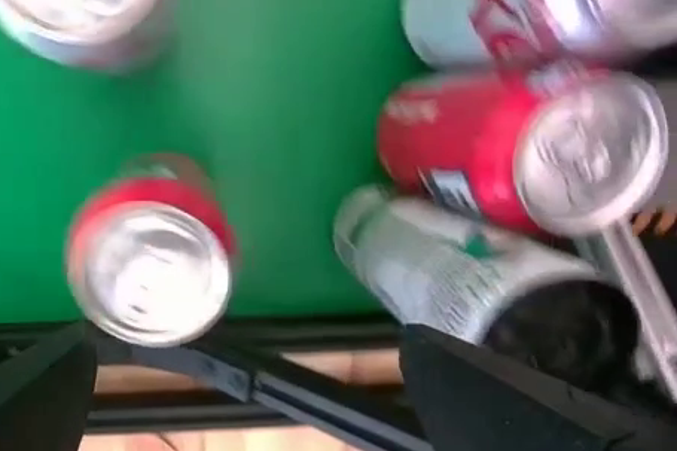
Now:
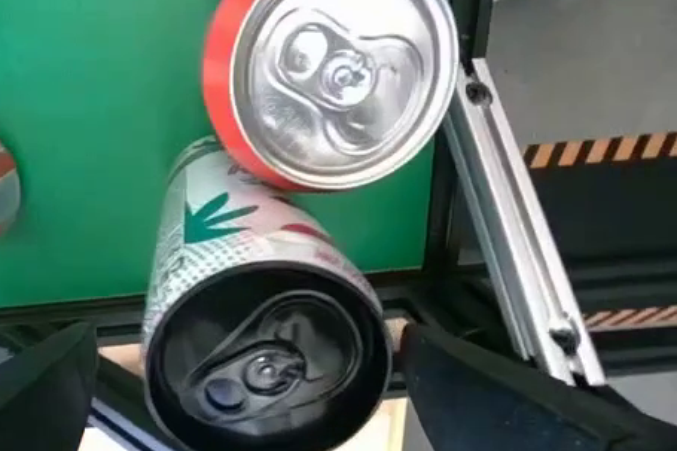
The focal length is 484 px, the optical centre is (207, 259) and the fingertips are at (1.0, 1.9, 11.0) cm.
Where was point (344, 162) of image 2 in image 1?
[569, 214]
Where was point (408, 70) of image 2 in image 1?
[618, 159]
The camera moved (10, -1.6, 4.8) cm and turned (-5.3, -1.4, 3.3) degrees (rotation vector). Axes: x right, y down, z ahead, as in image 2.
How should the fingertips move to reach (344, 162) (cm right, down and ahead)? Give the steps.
Same point in image 1: (569, 214)
Lens distortion: small
Without the rotation = (569, 214) rotated by (5.3, 1.4, -3.3) degrees = (589, 145)
Parallax in x = 589 - 344 = 245 px
Pixels from centre = 589 - 207 = 382 px
Depth = (focal length × move right - pixels from centre × move ahead) / parallax = (484 × 10 - 382 × 4.8) / 245 = (4840 - 1833.6) / 245 = 3006.4 / 245 = 12.3 cm
Right of the camera = (x - centre x) × depth / focal length = (344 - 207) × 12.3 / 484 = 3.5 cm
Down from the camera = (y - centre y) × depth / focal length = (162 - 259) × 12.3 / 484 = -2.5 cm
From the fingertips = (right, down, depth) - fingertips = (3.5, -2.5, 12.3) - (1.0, 1.9, 11.0) = (2.5, -4.4, 1.3) cm
Would the fingertips close on that exact spot? no
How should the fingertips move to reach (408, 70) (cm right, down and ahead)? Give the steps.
Same point in image 1: (618, 159)
Lens distortion: small
Without the rotation = (618, 159) rotated by (5.3, 1.4, -3.3) degrees = (642, 83)
Parallax in x = 642 - 408 = 234 px
Pixels from centre = 642 - 207 = 435 px
Depth = (focal length × move right - pixels from centre × move ahead) / parallax = (484 × 10 - 435 × 4.8) / 234 = (4840 - 2088) / 234 = 2752 / 234 = 11.8 cm
Right of the camera = (x - centre x) × depth / focal length = (408 - 207) × 11.8 / 484 = 4.9 cm
Down from the camera = (y - centre y) × depth / focal length = (70 - 259) × 11.8 / 484 = -4.6 cm
From the fingertips = (right, down, depth) - fingertips = (4.9, -4.6, 11.8) - (1.0, 1.9, 11.0) = (3.9, -6.5, 0.8) cm
Would the fingertips close on that exact spot? no
